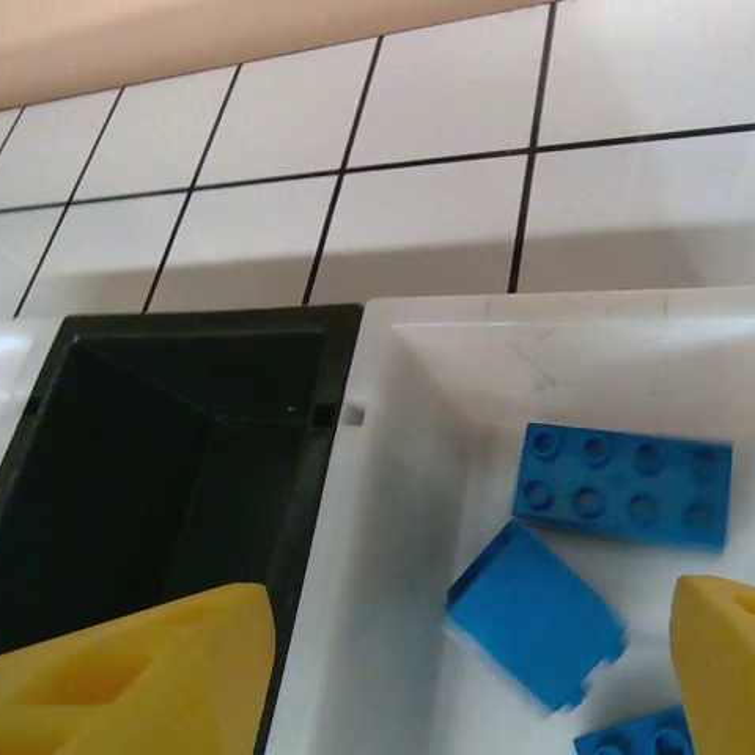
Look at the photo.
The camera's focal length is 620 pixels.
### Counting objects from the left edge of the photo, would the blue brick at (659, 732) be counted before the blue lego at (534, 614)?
No

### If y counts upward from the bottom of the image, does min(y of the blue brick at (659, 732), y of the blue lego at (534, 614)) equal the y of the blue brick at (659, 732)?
Yes

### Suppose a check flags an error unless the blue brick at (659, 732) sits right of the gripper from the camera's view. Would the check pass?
Yes

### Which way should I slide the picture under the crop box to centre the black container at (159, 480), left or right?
Right

